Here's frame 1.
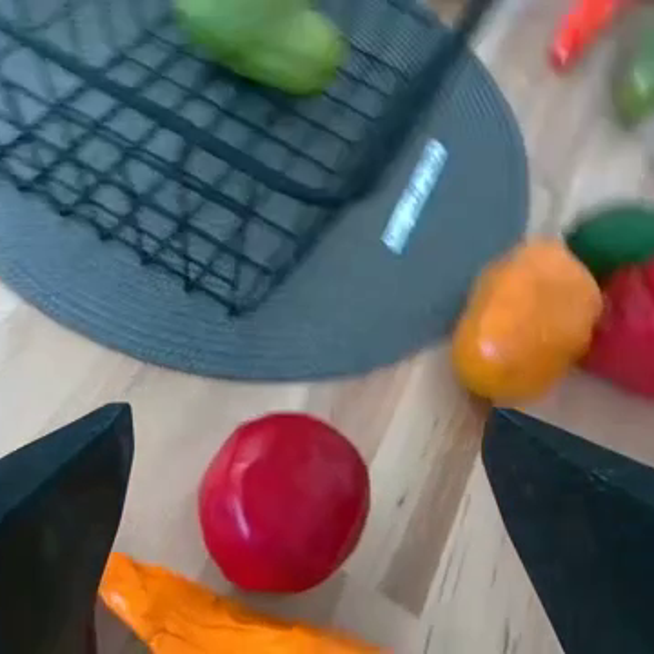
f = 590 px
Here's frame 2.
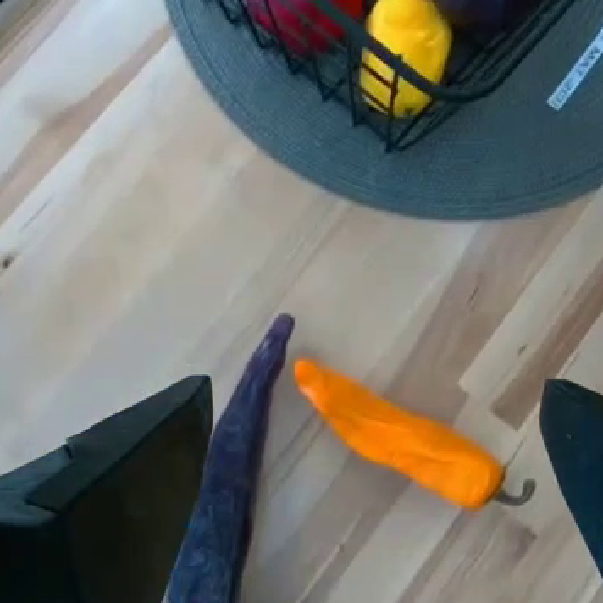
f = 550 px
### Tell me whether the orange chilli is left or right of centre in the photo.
Right

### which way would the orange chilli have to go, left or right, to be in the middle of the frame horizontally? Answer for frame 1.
Right

